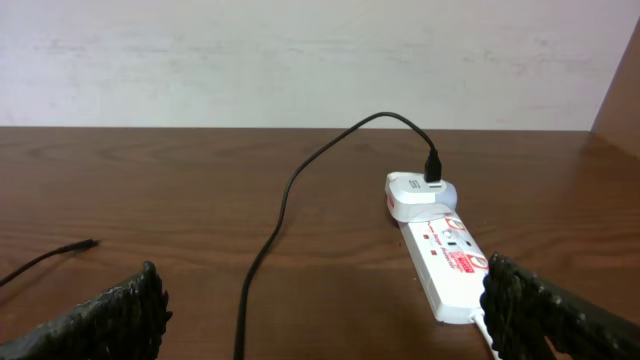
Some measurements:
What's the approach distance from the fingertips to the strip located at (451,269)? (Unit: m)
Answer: 0.158m
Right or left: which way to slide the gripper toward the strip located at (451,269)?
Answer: Right
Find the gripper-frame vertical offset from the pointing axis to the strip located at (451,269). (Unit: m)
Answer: Down 0.122m
